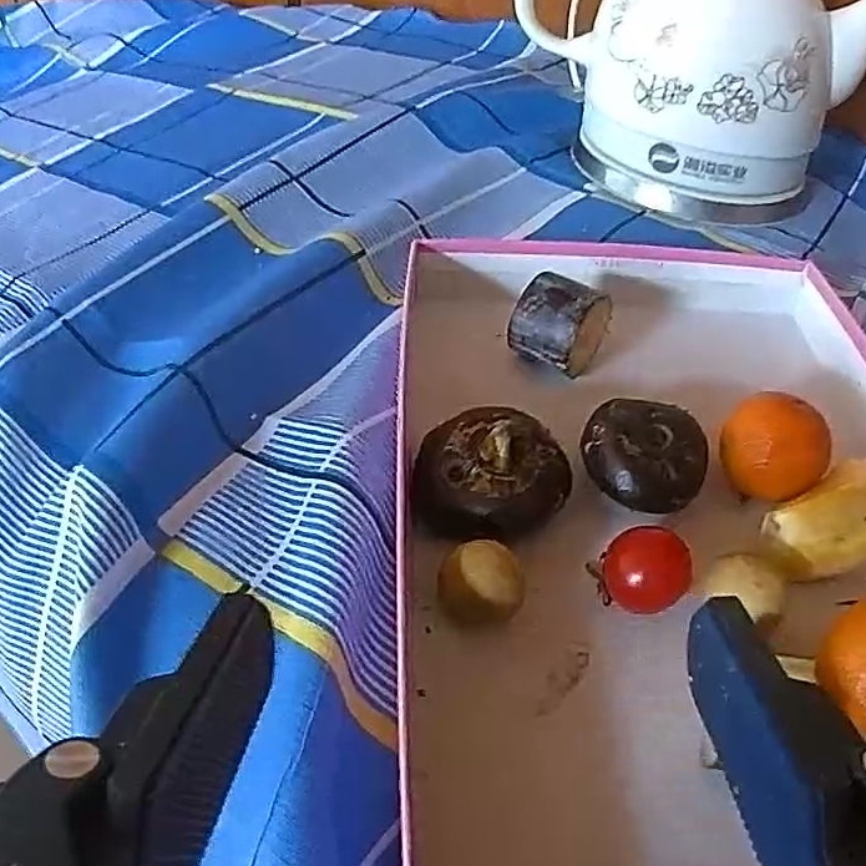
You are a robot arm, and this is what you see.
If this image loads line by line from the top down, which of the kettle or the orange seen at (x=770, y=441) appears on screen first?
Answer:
the kettle
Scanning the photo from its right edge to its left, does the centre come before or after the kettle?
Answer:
after
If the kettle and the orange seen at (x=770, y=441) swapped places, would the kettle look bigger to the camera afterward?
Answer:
yes
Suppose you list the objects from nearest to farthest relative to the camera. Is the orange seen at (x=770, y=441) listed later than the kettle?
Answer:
no
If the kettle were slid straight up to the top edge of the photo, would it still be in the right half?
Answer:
yes
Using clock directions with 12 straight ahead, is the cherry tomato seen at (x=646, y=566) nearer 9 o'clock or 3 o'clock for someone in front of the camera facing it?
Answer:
9 o'clock
